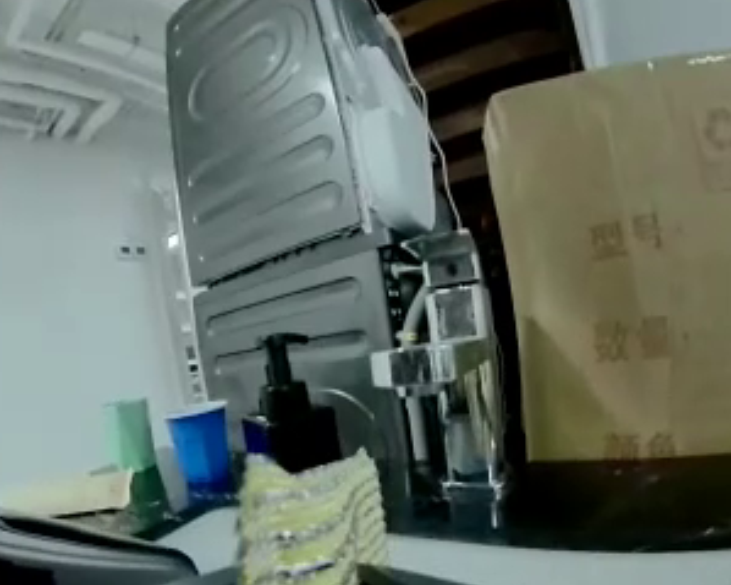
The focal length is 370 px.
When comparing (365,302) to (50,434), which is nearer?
(365,302)

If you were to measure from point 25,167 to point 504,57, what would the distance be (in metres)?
2.560

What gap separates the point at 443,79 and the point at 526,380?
178.9 centimetres

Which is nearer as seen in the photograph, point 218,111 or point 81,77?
point 218,111

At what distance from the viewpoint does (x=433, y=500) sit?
237mm

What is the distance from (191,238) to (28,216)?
5.657ft

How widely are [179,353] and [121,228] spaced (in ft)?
3.061

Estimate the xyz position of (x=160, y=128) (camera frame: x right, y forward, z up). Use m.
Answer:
(-1.497, 2.552, 1.310)

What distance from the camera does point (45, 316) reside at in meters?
1.633

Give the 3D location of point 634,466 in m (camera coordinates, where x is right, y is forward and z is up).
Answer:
(0.209, 0.230, -0.119)

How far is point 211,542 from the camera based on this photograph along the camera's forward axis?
253mm

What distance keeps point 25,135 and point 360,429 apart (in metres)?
2.572

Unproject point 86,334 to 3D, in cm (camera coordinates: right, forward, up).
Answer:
(-163.3, 182.4, -17.2)

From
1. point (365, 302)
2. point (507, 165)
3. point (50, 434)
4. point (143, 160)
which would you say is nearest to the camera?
point (507, 165)

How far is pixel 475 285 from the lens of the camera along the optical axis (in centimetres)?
25.3

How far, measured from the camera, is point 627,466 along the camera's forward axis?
233 millimetres

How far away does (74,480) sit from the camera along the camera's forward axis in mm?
266

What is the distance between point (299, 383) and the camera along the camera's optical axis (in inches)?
12.17

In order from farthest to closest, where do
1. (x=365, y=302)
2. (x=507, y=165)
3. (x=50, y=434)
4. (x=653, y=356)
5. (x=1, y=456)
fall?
(x=50, y=434) > (x=1, y=456) > (x=365, y=302) > (x=507, y=165) > (x=653, y=356)

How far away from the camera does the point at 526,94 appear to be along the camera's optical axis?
0.906ft

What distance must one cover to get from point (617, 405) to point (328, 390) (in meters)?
0.504

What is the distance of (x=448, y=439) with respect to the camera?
25.0cm

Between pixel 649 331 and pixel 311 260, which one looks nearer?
pixel 649 331
